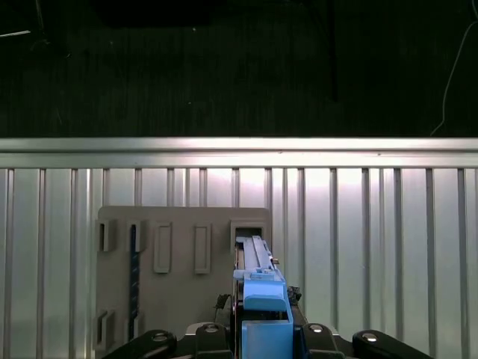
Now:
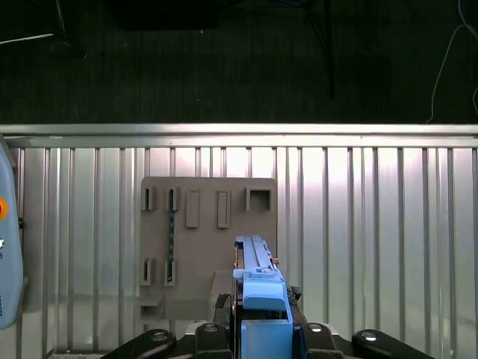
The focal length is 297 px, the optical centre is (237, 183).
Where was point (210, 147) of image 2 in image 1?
[187, 168]
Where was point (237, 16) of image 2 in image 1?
[233, 11]
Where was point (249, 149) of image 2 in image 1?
[237, 170]
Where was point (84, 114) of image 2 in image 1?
[67, 118]
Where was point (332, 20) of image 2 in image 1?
[335, 16]
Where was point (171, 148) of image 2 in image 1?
[136, 169]
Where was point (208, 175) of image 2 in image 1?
[183, 203]
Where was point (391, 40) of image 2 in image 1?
[399, 38]
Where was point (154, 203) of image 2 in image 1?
[113, 242]
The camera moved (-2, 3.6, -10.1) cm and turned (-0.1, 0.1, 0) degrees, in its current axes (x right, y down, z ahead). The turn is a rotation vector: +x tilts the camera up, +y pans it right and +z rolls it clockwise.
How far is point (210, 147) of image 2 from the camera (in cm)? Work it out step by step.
In image 1: (187, 168)
Lens distortion: small
Without the rotation = (187, 168) rotated by (0.1, -0.1, 0) degrees = (186, 167)
Shift in x = 186 - 210 = -24 px
Pixels from centre = 186 - 237 = -51 px
Depth = (focal length * move right - pixels from centre * move ahead) / shift = (297 * (-2) - (-51) * (-10.1)) / (-24) = (-594 - 515.1) / (-24) = -1109.1 / (-24) = 46.2 cm
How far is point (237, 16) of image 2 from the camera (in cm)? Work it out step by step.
In image 1: (233, 11)
Lens distortion: small
Without the rotation = (233, 11) rotated by (0.1, -0.1, 0) degrees = (232, 10)
Shift in y = 10 - 16 = -6 px, too small to triangulate
Estimated depth ≈ 128.7 cm
